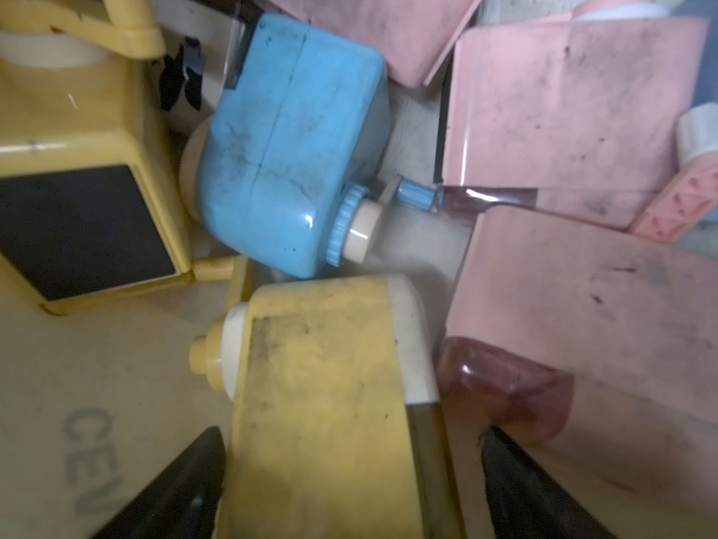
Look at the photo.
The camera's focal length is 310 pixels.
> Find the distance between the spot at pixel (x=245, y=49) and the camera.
113 mm
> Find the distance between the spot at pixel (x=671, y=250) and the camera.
93 mm
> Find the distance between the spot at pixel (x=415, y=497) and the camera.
73 mm
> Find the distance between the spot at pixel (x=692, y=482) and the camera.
76 mm
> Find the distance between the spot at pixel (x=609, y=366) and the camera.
80 mm
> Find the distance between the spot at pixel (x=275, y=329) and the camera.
95 mm
